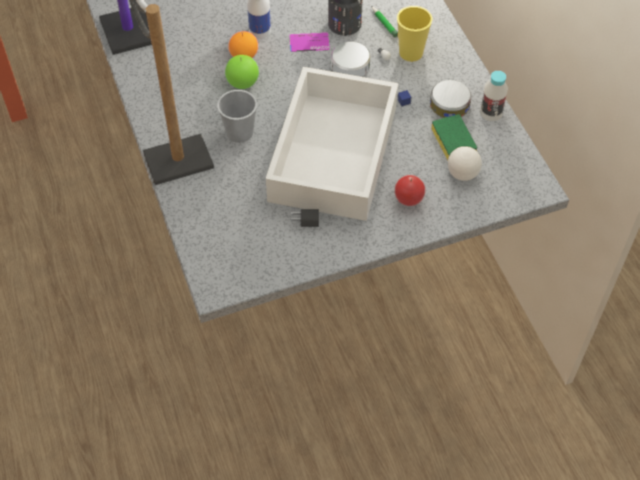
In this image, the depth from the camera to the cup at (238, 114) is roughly 2.18m.
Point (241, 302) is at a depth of 1.95m.
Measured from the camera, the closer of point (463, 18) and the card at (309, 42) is the card at (309, 42).
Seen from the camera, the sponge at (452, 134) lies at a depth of 2.15m.
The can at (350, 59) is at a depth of 2.26m.
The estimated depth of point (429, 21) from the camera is 2.24m.
